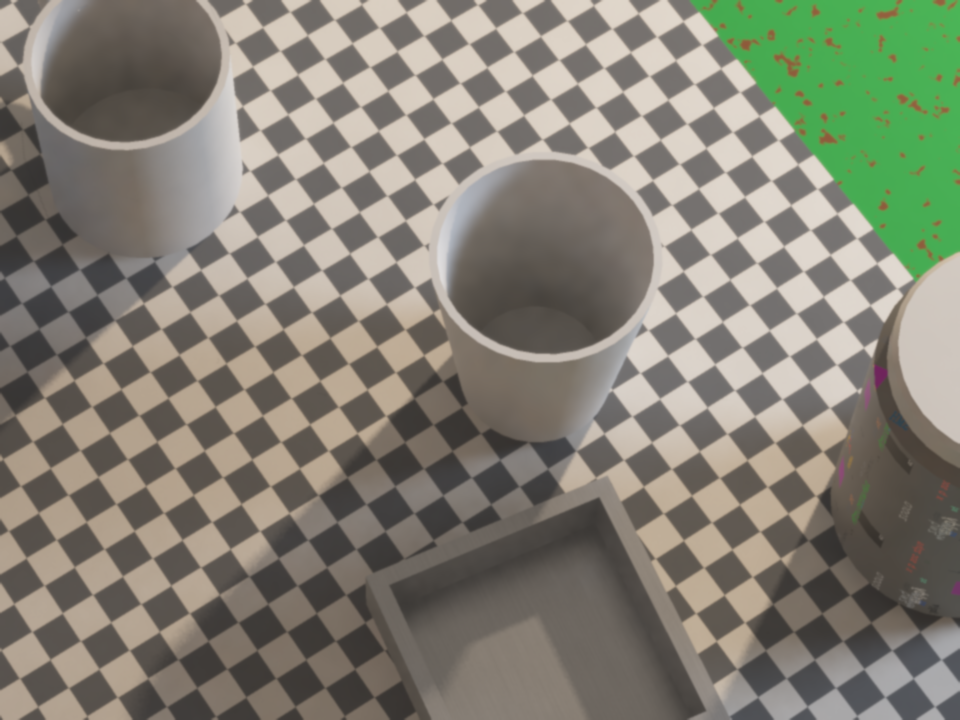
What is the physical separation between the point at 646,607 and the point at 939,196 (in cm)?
21.6

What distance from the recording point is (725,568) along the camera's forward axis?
1.166 meters

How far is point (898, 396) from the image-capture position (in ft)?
3.429

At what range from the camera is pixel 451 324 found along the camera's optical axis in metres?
1.102

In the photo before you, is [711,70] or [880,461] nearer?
[880,461]

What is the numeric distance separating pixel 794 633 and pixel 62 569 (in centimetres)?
27.3

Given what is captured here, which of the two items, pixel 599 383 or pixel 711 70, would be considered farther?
pixel 711 70

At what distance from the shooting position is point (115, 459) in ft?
3.870

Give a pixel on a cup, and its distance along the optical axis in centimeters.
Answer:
(542,288), 119.3 centimeters

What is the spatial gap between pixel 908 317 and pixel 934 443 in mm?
44

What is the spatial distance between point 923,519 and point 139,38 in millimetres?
357

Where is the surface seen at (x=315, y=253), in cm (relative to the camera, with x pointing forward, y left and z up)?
(121.6, 6.4, 4.1)

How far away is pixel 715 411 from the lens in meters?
1.192

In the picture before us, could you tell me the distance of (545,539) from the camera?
1.161 m

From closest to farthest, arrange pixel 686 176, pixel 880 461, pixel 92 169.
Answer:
pixel 880 461
pixel 92 169
pixel 686 176

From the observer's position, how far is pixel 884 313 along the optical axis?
1210mm

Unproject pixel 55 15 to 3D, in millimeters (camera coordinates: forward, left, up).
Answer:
(1160, 158, 128)

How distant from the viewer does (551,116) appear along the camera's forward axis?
124.3cm
